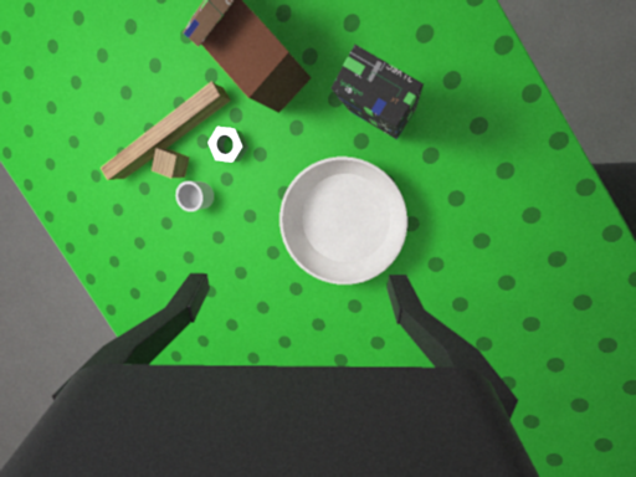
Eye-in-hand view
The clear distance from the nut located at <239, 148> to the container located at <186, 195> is 1.3 in.
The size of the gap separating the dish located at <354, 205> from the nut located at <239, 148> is 2.7 in.
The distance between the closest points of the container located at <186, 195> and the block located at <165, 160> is 0.5 in.
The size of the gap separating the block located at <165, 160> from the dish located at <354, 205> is 5.0 in.
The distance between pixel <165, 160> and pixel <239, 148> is 3.2 in.
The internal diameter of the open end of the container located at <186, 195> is 1.1 in.
